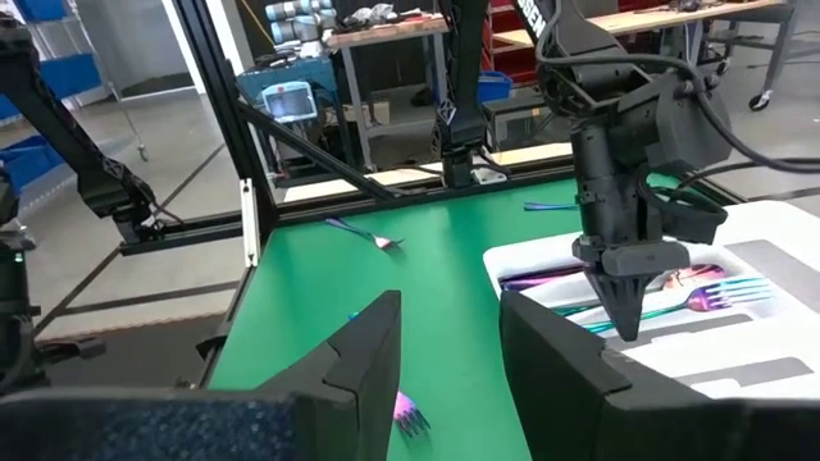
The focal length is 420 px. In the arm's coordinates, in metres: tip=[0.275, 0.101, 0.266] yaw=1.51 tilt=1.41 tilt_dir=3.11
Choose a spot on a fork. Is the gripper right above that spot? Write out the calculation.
Fork: at (733, 292)
Spot straight below the gripper: below the image
Gap right in the image ≈ 0.271 m
Gap up in the image ≈ 0.247 m
Image right, in the arm's axes = (cos(yaw), sin(yaw)) = (cos(1.51), sin(1.51)) = (0.061, 0.998)
Image up, in the arm's axes = (-sin(yaw), cos(yaw)) = (-0.998, 0.061)
Move = gap right · image right + gap up · image up = 0.271 · (0.061, 0.998) + 0.247 · (-0.998, 0.061) = (-0.230, 0.286) m
Goal = tip + move = (0.275, 0.101) + (-0.230, 0.286) = (0.045, 0.387) m
Length of the move = √((-0.230)² + 0.286²) = 0.367 m
Lined up (within 0.02 m)? 0.367 ≥ 0.02, so no
